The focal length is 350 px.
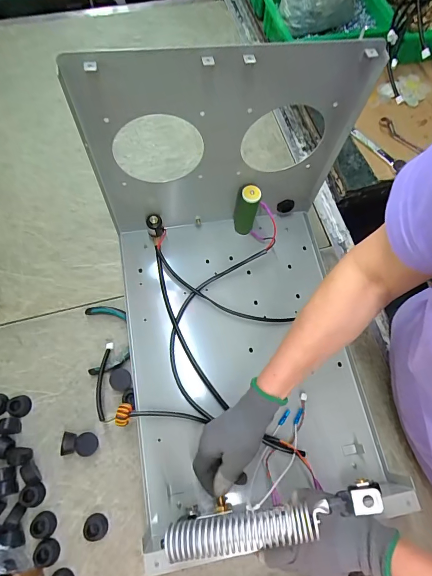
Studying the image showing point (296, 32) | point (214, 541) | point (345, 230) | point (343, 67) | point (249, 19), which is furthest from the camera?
point (249, 19)

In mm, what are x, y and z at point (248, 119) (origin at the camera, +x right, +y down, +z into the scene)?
(40, -199, 420)

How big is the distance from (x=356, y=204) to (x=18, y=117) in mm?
687

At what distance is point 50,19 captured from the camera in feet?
2.64

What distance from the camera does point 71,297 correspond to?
1.887 ft

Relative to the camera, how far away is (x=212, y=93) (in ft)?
1.23

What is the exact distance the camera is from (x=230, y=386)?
0.53 metres

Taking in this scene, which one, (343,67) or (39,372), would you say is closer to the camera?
(343,67)

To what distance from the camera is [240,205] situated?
560 mm

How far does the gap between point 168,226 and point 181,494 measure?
15.89 inches

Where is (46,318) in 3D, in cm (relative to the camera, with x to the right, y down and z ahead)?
(-27.0, 5.0, 56.1)

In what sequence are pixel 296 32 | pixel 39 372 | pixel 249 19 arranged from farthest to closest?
pixel 249 19 > pixel 296 32 > pixel 39 372

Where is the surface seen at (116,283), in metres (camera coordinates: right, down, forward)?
(-0.166, -0.007, 0.586)

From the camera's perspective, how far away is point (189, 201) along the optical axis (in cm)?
55.1

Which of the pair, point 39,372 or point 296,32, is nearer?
point 39,372

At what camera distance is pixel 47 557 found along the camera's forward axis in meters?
0.43

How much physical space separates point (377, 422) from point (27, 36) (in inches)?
40.98

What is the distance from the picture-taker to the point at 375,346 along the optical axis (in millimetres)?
560

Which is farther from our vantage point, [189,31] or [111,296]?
[189,31]

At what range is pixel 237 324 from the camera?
0.54 meters

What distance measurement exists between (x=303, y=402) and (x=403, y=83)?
676 millimetres

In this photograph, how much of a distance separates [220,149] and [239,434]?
357 millimetres

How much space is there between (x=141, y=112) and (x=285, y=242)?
317 mm
